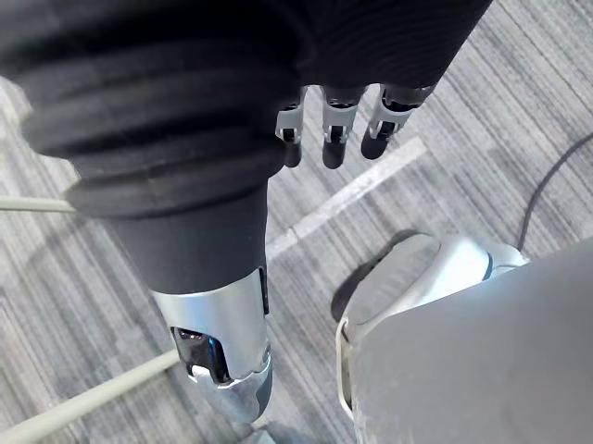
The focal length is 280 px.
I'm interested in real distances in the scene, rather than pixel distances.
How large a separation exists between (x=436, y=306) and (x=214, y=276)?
0.408 feet

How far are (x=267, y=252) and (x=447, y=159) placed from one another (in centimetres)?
32.6

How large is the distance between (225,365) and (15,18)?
7.7 cm

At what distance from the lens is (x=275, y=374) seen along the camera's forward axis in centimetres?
49.6

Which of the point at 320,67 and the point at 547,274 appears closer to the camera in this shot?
the point at 320,67

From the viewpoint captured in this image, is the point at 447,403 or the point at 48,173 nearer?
the point at 447,403

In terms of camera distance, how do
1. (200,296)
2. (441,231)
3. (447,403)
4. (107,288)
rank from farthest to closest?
(107,288)
(441,231)
(447,403)
(200,296)

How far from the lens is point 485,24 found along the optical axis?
0.42 metres

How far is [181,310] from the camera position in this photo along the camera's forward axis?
6.6 centimetres

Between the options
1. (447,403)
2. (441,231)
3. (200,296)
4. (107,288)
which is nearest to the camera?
(200,296)

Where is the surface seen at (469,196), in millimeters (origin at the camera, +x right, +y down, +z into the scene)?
(273, -55, 427)

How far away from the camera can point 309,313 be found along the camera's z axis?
0.48 metres

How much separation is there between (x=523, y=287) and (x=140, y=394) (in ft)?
2.17

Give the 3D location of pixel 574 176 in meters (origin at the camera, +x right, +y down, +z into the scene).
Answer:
(0.408, -0.081, 0.397)

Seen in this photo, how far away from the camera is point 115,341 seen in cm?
57.2

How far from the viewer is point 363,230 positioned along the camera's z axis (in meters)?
0.46

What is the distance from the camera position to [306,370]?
0.48 metres

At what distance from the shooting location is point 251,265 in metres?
0.07

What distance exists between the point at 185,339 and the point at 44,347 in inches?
30.89

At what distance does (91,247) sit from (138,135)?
670mm

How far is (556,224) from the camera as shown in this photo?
403 mm

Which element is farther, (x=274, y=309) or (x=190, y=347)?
(x=274, y=309)

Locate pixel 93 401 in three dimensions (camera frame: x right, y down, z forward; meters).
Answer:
(-0.266, 0.230, 0.378)
